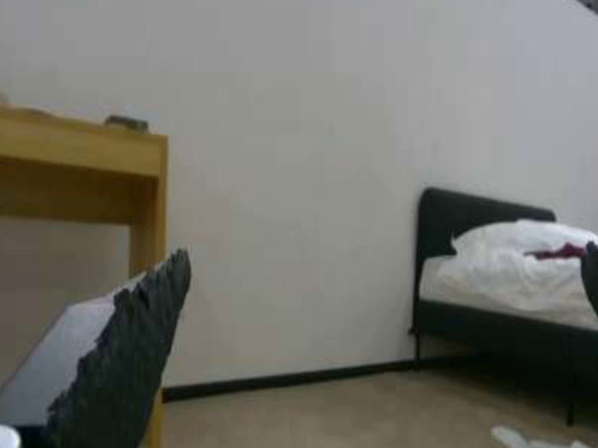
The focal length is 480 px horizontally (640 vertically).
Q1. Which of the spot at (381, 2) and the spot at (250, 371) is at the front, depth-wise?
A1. spot at (250, 371)

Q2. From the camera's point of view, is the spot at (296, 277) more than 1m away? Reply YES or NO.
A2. YES

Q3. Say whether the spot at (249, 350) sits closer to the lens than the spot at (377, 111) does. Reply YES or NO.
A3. YES

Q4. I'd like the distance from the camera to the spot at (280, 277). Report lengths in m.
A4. 2.33

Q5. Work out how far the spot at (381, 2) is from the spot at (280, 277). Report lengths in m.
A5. 1.25

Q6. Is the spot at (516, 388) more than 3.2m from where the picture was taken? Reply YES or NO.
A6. NO

